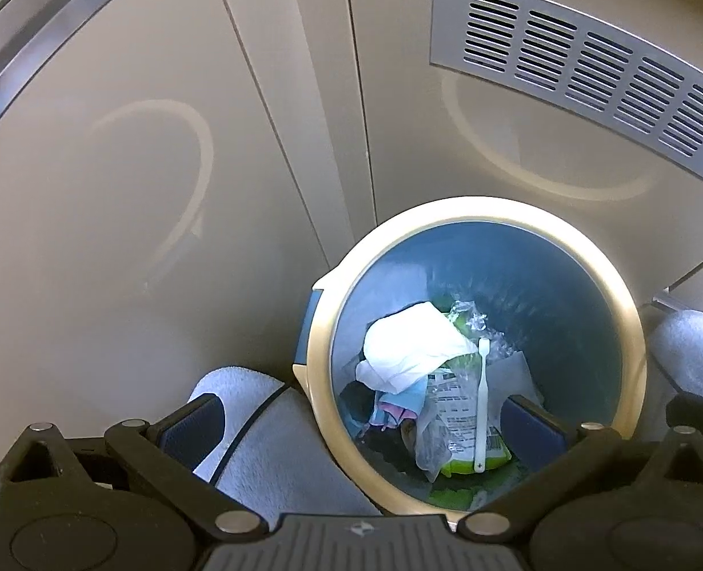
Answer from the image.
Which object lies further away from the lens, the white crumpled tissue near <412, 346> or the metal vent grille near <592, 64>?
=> The white crumpled tissue.
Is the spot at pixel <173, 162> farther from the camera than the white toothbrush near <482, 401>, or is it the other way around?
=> The white toothbrush near <482, 401>.
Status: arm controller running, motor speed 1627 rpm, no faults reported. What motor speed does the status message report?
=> The status message reports a motor speed of 1627 rpm.
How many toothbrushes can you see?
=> There is one toothbrush.
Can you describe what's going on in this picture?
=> The camera looks down into a round bin with a dark blue inside and a cream rim, which holds some discarded items such as crumpled white material, clear plastic and green packaging. Around it are smooth beige panels, a slotted grille at the upper right and soft grey-blue fabric near the bottom. Black gripper jaws show along the lower edge.
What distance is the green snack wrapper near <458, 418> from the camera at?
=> 49.1 centimetres.
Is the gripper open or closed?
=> The gripper is open, with its two jaws spread wide apart.
